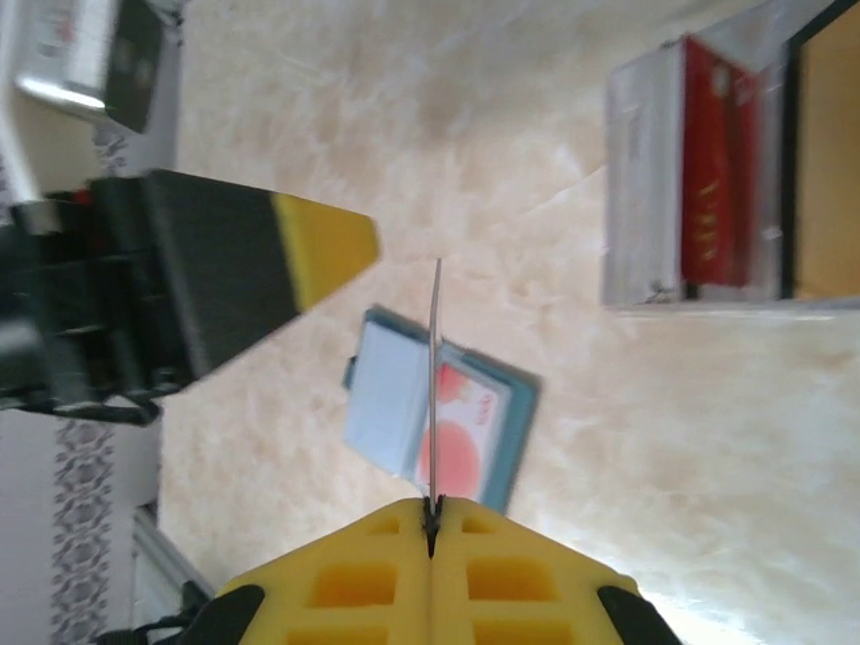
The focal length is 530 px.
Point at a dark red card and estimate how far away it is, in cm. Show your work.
Position in the image: (720, 93)
Opposite edges: (719, 284), (721, 57)
Size in the image = √((721 − 719)² + (284 − 57)²) = 227 px
True size ≈ 8.5 cm
Depth = focal length × true size ÷ size in the image = 530 × 8.5 ÷ 227 = 19.8 cm
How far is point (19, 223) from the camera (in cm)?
14.2
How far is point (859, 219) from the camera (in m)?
0.148
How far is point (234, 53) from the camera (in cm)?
57.8
